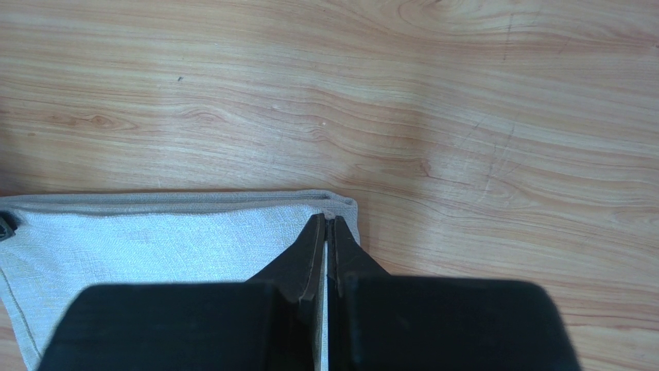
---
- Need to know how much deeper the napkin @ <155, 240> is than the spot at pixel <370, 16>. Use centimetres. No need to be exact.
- 5 centimeters.
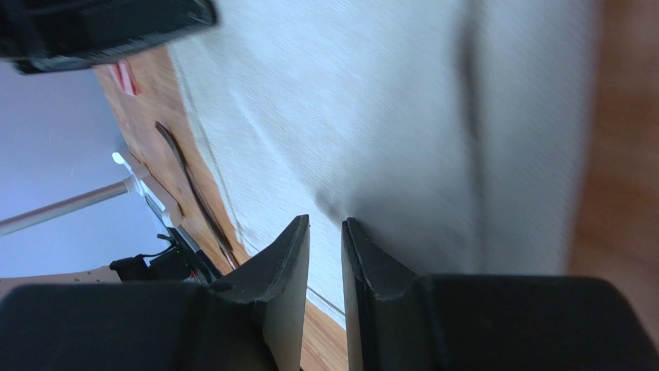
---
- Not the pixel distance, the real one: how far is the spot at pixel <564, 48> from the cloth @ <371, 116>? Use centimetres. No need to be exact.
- 6 centimeters.
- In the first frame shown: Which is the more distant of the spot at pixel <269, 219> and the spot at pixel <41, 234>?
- The spot at pixel <41, 234>.
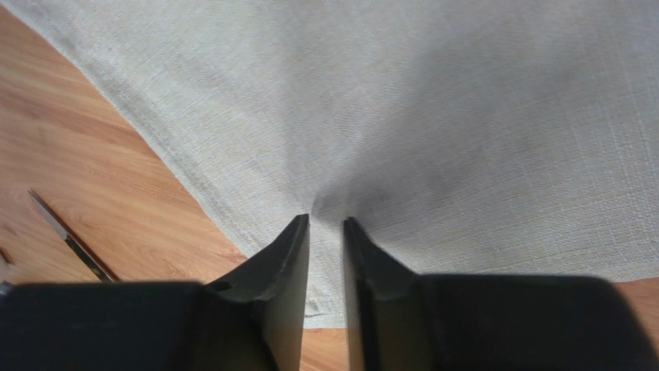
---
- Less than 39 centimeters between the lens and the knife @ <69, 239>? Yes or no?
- Yes.
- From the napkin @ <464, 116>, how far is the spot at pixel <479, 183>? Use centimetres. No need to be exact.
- 3 centimeters.
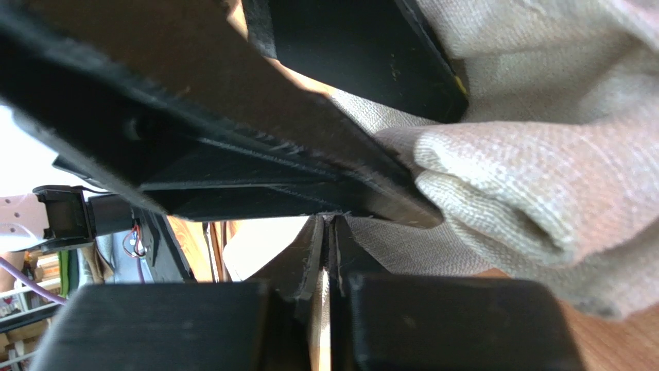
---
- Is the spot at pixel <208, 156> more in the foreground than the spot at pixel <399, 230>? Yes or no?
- Yes.
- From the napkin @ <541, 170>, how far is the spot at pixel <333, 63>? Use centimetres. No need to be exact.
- 7 centimeters.
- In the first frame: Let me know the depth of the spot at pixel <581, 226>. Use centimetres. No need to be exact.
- 15 centimeters.
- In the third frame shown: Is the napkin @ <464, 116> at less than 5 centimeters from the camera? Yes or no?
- No.
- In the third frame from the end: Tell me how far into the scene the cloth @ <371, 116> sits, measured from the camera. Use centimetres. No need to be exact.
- 12 centimeters.
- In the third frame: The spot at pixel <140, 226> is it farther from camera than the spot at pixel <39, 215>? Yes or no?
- No.
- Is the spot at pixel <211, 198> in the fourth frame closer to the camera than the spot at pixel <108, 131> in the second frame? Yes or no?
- Yes.
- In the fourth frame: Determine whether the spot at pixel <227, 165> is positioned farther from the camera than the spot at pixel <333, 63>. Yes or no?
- No.
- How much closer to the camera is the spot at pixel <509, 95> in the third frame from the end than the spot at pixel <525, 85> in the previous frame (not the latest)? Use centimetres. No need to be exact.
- 2 centimeters.
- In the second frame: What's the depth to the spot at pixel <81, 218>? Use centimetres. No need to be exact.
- 79 centimeters.
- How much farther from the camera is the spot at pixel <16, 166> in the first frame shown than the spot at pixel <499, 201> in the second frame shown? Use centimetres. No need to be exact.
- 10 centimeters.
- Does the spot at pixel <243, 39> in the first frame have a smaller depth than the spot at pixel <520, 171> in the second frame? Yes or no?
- No.
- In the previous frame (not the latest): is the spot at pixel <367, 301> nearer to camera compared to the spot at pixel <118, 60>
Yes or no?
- Yes.
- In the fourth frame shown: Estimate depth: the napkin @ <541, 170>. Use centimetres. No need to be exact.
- 6 centimeters.
